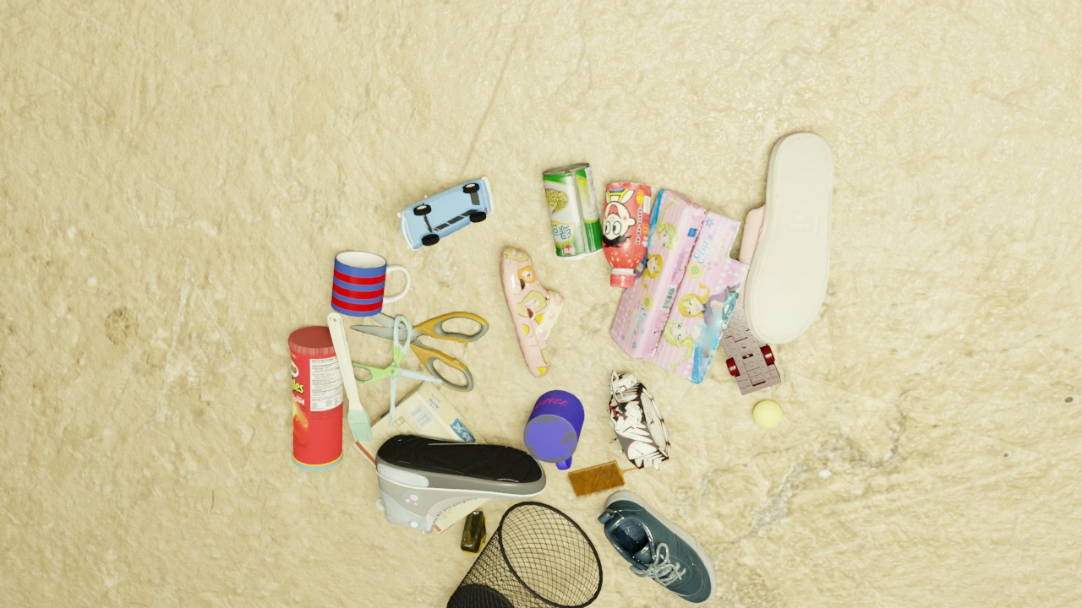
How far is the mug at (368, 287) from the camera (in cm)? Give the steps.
Edge pixels: (332, 283), (410, 283)
Real size across the line of sight ≈ 11.5 cm
Size in pixels = 410 − 332 = 78 px
Focal length ≈ 780 px
Depth = focal length × real size ÷ size in pixels = 780 × 11.5 ÷ 78 = 115.0 cm
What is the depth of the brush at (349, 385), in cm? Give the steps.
Edge pixels: (336, 312), (363, 442)
Real size across the line of sight ≈ 20.0 cm
Size in pixels = √((363 − 336)² + (442 − 312)²) = 133 px
Depth = focal length × real size ÷ size in pixels = 780 × 20.0 ÷ 133 = 117.3 cm
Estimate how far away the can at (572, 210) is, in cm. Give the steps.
Edge pixels: (564, 165), (581, 257)
Real size across the line of sight ≈ 12.6 cm
Size in pixels = √((581 − 564)² + (257 − 165)²) = 94 px
Depth = focal length × real size ÷ size in pixels = 780 × 12.6 ÷ 94 = 104.6 cm
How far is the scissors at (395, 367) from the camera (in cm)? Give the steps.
Edge pixels: (392, 321), (441, 383)
Real size across the line of sight ≈ 12.1 cm
Size in pixels = √((441 − 392)² + (383 − 321)²) = 79 px
Depth = focal length × real size ÷ size in pixels = 780 × 12.1 ÷ 79 = 119.5 cm
